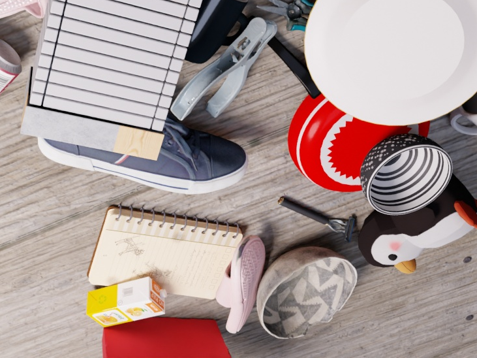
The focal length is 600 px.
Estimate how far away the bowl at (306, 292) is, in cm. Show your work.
Edges: (257, 291), (353, 291)
Real size across the view ≈ 16.0 cm
Apparent size = 353 − 257 = 96 px
Distance from the camera = focal length × real size ÷ apparent size = 600 × 16.0 ÷ 96 = 100.0 cm
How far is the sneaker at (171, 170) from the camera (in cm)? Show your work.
Edges: (39, 138), (229, 186)
Real size across the view ≈ 26.3 cm
Apparent size = √((229 − 39)² + (186 − 138)²) = 196 px
Distance from the camera = focal length × real size ÷ apparent size = 600 × 26.3 ÷ 196 = 80.5 cm
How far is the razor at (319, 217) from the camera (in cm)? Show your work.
Edges: (281, 196), (352, 235)
Real size across the view ≈ 13.3 cm
Apparent size = √((352 − 281)² + (235 − 196)²) = 81 px
Distance from the camera = focal length × real size ÷ apparent size = 600 × 13.3 ÷ 81 = 98.5 cm
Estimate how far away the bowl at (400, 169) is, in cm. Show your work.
Edges: (360, 174), (452, 174)
Real size across the view ≈ 12.9 cm
Apparent size = 452 − 360 = 92 px
Distance from the camera = focal length × real size ÷ apparent size = 600 × 12.9 ÷ 92 = 84.1 cm
